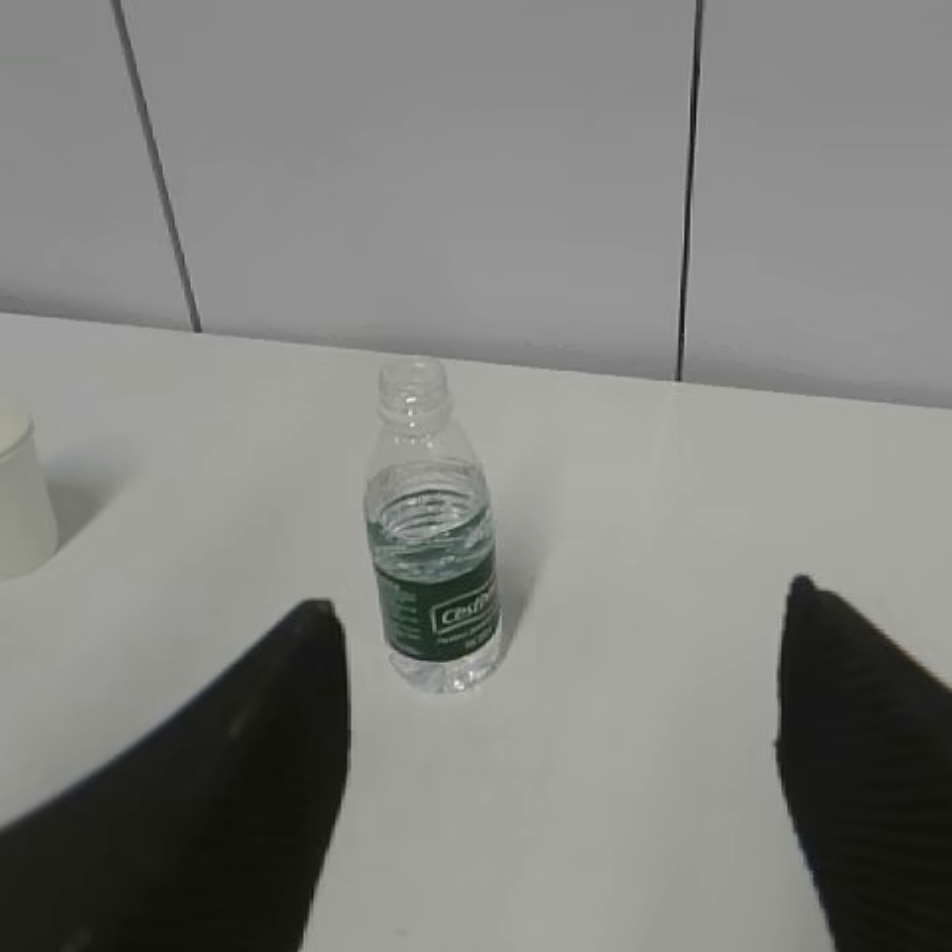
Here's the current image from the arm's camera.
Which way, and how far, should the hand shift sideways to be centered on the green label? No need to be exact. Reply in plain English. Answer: That's 6 cm left.
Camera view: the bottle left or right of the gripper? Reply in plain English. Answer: Left, no doubt.
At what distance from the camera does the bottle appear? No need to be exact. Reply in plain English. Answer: 44 cm, roughly.
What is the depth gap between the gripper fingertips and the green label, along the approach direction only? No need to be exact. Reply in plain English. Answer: I'd say 29 cm.
